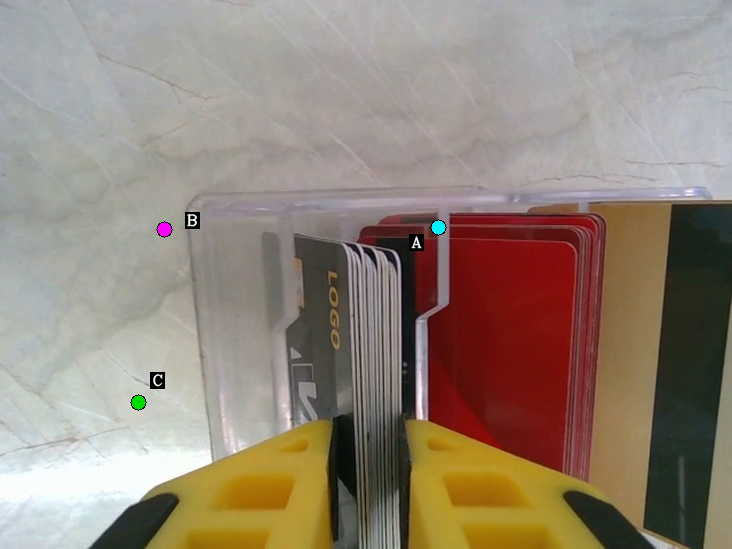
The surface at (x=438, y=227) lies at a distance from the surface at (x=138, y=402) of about 9.8 centimeters.
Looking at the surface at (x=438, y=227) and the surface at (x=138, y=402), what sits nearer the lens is the surface at (x=438, y=227).
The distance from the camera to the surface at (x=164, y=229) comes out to 12.3 centimeters.
